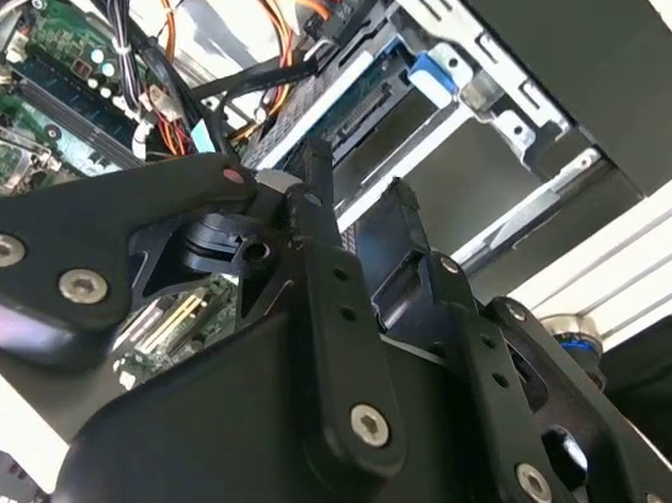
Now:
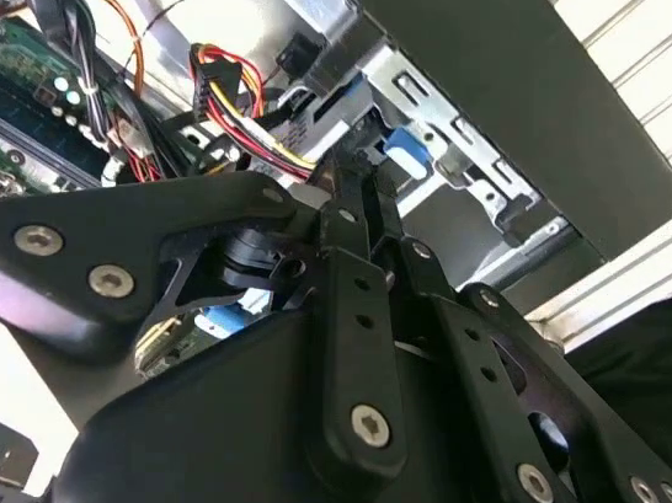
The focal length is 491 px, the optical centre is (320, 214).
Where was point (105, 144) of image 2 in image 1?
[136, 113]
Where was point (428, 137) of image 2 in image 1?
[453, 63]
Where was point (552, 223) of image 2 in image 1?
[584, 155]
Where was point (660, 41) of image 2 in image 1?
out of view
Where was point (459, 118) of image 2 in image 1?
[484, 35]
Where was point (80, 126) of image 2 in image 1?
[113, 97]
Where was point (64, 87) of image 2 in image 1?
[100, 60]
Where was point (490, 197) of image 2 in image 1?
[518, 131]
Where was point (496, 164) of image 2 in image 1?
[523, 86]
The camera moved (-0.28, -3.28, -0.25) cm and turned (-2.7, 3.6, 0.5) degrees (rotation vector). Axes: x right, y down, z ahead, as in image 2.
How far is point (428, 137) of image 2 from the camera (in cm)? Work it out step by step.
Match in image 1: (453, 63)
Lens distortion: small
With the camera's turn undone = (453, 63) rotated by (2.7, -3.6, -0.5) degrees = (421, 39)
Parallax in y = 39 - 137 = -98 px
Pixels from centre = 39 - 214 = -175 px
Depth = (focal length × move down - pixels from centre × move ahead) / parallax = (491 × (-3.28) - (-175) × (-0.25)) / (-98) = (-1610.48 - 43.75) / (-98) = -1654.23 / (-98) = 16.9 cm
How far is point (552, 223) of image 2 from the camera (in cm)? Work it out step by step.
Match in image 1: (584, 155)
Lens distortion: small
With the camera's turn undone = (584, 155) rotated by (2.7, -3.6, -0.5) degrees = (546, 131)
Parallax in y = 131 - 223 = -92 px
Pixels from centre = 131 - 214 = -83 px
Depth = (focal length × move down - pixels from centre × move ahead) / parallax = (491 × (-3.28) - (-83) × (-0.25)) / (-92) = (-1610.48 - 20.75) / (-92) = -1631.23 / (-92) = 17.7 cm
